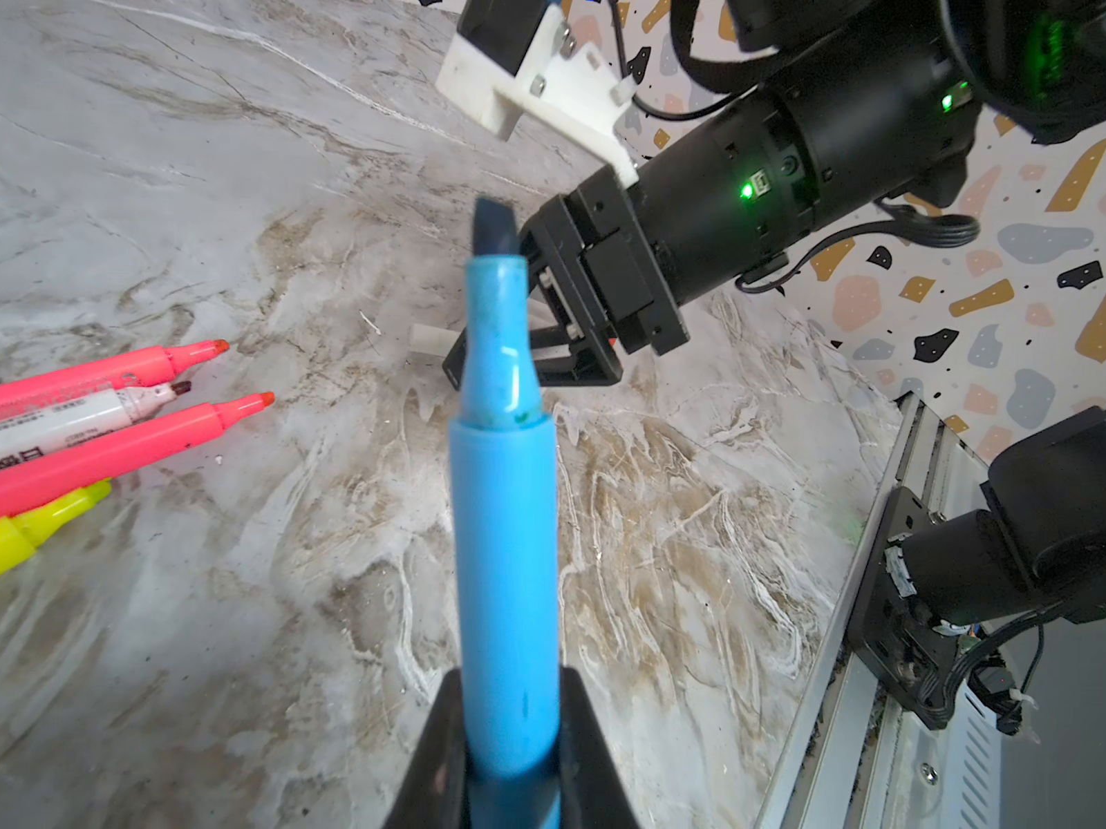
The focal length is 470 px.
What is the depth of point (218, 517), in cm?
18.9
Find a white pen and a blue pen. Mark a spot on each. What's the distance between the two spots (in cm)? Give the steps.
White pen: pixel (13, 439), depth ≈ 16.3 cm
Blue pen: pixel (502, 433), depth ≈ 5.9 cm
Difference across the image ≈ 17.4 cm
Depth difference = 16.3 - 5.9 = 10.4 cm
Total distance = sqrt(difference across the image^2 + depth difference^2) = sqrt(17.4^2 + 10.4^2) = 20.3 cm
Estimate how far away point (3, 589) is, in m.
0.153
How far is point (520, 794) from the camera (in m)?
0.063
